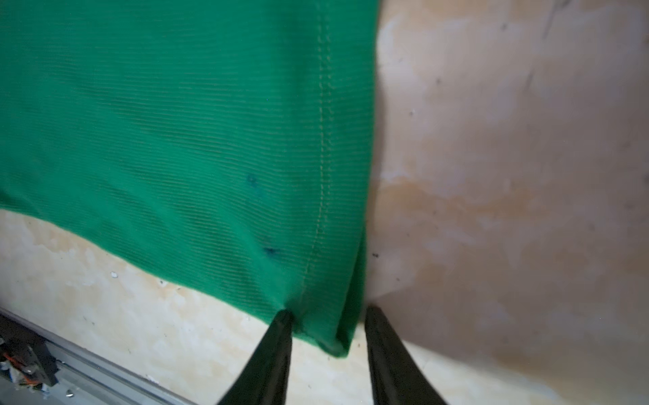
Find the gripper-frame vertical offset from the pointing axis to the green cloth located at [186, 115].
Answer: 7.5cm up
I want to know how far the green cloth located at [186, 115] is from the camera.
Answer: roughly 8.2cm
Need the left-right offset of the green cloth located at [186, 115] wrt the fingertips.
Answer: 5.0cm to the left
